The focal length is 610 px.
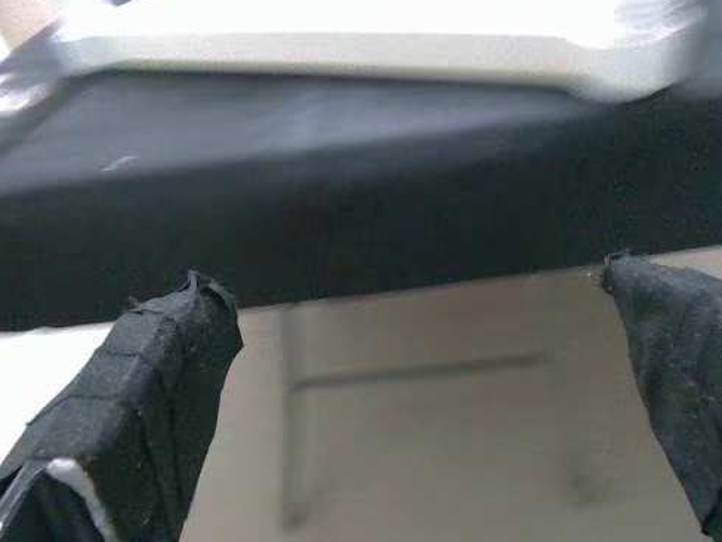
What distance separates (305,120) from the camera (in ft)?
1.286

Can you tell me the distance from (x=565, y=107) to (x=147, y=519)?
32.6 cm

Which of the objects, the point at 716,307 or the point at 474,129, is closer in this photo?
the point at 716,307

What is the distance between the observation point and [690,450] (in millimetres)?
82

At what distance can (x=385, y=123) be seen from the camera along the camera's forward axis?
14.39 inches

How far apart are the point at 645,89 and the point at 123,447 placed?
34.7cm

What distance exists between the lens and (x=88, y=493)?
0.064m

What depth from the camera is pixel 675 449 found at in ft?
0.283

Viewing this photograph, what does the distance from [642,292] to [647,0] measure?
0.898ft

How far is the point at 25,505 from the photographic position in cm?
6.0

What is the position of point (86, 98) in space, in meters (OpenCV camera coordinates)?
(-0.244, -0.153, 0.529)

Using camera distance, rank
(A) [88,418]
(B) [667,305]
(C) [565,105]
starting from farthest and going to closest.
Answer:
(C) [565,105], (B) [667,305], (A) [88,418]

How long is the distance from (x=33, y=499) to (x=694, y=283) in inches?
3.41

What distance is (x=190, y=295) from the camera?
0.092 metres

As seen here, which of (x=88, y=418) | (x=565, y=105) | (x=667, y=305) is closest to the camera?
(x=88, y=418)

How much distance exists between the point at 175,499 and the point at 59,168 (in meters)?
0.403

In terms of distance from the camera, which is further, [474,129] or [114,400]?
[474,129]

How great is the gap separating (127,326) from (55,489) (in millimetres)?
25

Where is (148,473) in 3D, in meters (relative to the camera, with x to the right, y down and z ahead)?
(-0.026, 0.024, 0.074)

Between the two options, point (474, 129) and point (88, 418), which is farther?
point (474, 129)

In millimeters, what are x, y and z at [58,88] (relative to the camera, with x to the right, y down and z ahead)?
(-288, -174, 566)

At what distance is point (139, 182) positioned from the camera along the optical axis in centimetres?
39.1

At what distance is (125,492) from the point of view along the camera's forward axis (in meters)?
0.069
